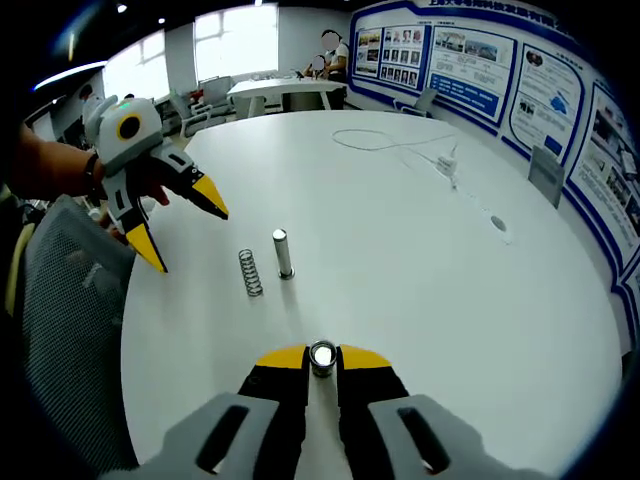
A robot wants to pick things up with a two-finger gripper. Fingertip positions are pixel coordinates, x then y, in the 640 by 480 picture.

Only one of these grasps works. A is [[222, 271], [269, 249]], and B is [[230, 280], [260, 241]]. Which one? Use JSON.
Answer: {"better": "A", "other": "slips"}

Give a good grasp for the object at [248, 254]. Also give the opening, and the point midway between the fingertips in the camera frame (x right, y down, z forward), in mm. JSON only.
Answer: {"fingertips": [[224, 280], [266, 248]], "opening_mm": 59, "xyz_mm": [-84, 17, 216]}

